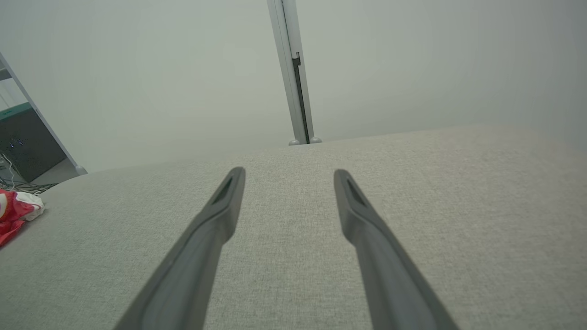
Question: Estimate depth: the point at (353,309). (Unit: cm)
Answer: 16.9 centimeters

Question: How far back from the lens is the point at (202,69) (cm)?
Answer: 66.0 centimeters

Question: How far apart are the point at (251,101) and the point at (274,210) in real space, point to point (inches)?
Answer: 19.4 inches

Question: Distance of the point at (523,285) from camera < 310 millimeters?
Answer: yes

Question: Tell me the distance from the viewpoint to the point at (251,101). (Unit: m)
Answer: 0.689 meters

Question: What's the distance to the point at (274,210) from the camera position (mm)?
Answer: 274 millimeters

